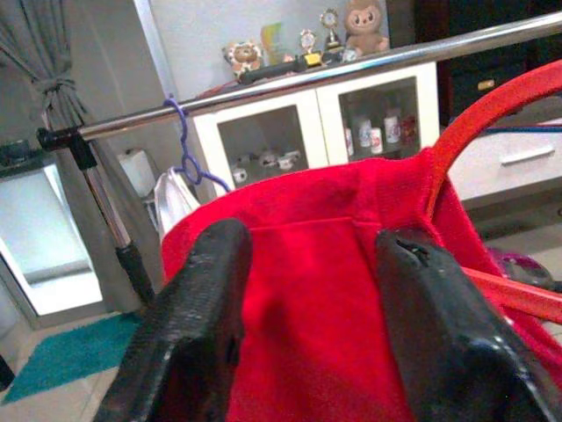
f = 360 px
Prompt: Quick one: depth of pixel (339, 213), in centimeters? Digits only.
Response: 11.5

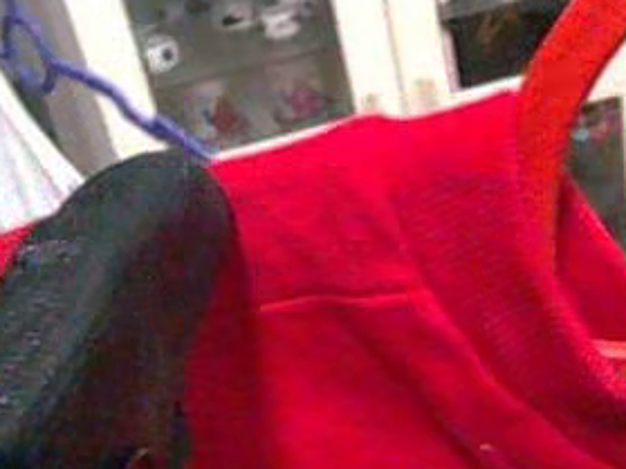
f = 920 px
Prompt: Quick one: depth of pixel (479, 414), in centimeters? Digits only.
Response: 10.5

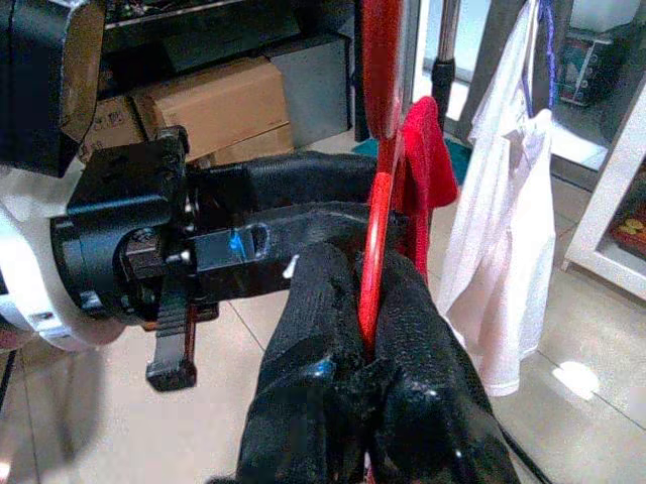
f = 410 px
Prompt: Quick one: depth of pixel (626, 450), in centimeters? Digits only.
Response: 82.6

